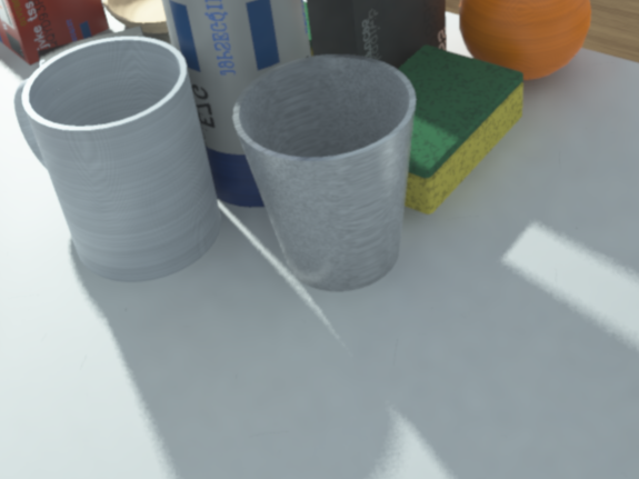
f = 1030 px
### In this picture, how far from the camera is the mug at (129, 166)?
The mug at (129, 166) sits 52.0 cm from the camera.

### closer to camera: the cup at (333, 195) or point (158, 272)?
Between point (158, 272) and the cup at (333, 195), the nearer to the camera turns out to be the cup at (333, 195).

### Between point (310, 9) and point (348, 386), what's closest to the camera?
Of the two, point (310, 9) and point (348, 386), the one nearest the camera is point (348, 386).

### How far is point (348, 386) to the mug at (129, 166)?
Straight-line distance, point (348, 386) to the mug at (129, 166): 15.6 cm.

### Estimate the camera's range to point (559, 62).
The camera is separated from point (559, 62) by 64.5 cm.

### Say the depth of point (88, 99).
The estimated depth of point (88, 99) from the camera is 58.1 cm.

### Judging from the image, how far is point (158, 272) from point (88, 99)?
As the crow flies, point (158, 272) to point (88, 99) is 10.7 cm.

